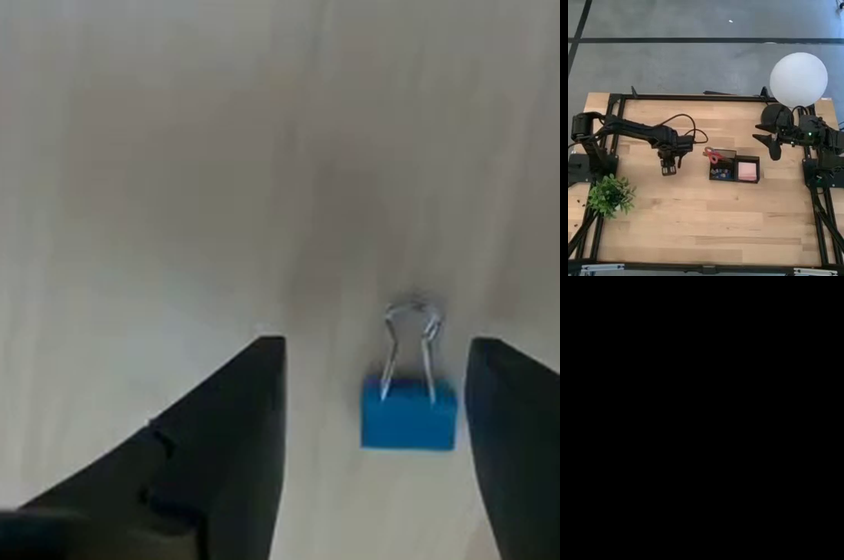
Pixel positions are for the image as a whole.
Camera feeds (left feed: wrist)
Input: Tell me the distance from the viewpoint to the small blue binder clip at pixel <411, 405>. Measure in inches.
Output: 4.9 in
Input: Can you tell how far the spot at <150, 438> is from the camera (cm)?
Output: 7.4 cm
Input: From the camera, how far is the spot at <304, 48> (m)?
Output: 0.104 m
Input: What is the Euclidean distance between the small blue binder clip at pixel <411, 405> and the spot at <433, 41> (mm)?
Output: 60 mm
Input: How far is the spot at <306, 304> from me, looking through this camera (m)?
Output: 0.122 m
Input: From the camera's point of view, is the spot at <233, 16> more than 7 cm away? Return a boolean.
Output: True
